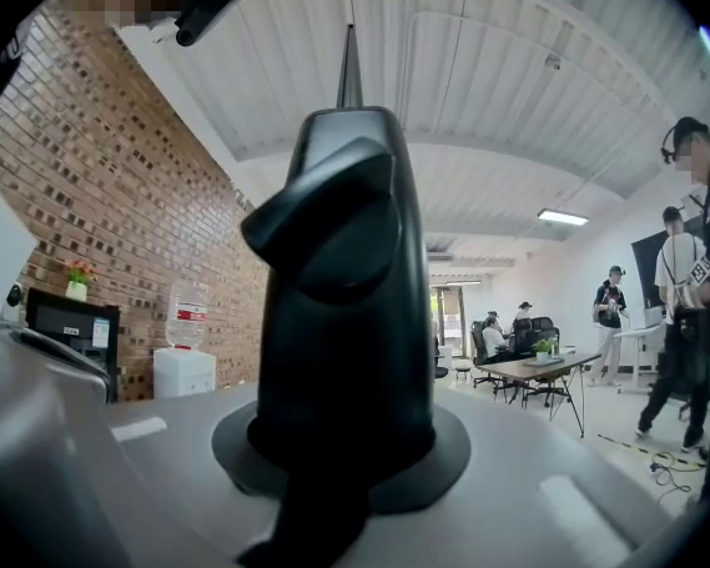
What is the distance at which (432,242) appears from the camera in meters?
3.371

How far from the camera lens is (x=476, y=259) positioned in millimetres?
3980

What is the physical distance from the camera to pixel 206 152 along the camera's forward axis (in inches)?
39.62

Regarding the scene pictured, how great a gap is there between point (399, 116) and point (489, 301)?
467.3cm

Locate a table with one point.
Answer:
(550, 368)

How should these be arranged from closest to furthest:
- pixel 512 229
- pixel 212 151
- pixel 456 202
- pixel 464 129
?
pixel 212 151, pixel 464 129, pixel 456 202, pixel 512 229

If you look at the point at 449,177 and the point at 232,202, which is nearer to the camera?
the point at 232,202

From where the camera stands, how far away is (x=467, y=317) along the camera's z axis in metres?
4.162

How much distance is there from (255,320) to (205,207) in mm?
1194

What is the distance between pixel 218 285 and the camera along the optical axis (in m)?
1.315

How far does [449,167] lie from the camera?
168.3 cm

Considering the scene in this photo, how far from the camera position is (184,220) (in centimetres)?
93.5

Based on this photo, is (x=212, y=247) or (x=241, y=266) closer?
(x=212, y=247)

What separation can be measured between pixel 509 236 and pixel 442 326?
2436 mm

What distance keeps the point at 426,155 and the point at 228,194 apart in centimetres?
186.4

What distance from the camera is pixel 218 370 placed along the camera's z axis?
1252mm

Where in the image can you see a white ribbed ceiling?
(487, 102)

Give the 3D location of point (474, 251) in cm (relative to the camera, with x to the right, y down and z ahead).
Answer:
(258.4, -68.8, 365.0)

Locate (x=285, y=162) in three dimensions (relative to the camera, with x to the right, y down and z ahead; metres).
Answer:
(-0.711, -1.236, 1.653)
